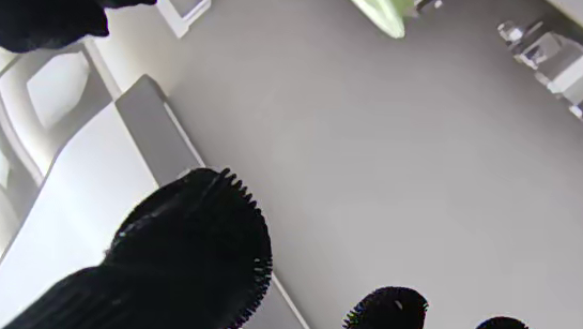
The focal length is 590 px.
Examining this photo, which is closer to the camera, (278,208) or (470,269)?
(470,269)

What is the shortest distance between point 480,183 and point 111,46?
19.63 inches

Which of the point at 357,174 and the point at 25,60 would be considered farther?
the point at 25,60

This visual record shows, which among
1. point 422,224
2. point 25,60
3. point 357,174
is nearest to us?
point 422,224

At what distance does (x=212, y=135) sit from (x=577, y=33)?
0.366 meters

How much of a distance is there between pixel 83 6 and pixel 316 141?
13.34 inches

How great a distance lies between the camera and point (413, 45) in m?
0.553

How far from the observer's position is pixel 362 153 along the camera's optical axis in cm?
53.3

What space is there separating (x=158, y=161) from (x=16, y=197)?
0.755 ft

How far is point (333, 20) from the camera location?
0.615 meters

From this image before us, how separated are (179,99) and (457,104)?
314 millimetres

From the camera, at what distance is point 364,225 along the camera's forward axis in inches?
19.78

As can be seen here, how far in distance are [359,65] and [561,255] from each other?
269mm

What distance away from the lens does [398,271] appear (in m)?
0.468

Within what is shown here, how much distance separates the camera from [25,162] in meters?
0.787

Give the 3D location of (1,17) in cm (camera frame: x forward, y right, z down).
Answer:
(22.4, -9.1, -4.6)

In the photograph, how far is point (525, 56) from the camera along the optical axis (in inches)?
19.14

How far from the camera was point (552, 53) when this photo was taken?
474mm

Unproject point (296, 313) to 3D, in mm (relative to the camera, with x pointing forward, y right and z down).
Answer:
(506, 5, 128)

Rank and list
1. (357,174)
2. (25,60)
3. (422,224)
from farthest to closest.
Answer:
(25,60), (357,174), (422,224)

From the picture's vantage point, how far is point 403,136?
1.696 ft

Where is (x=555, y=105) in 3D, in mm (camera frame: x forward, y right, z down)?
(454, 215, -50)
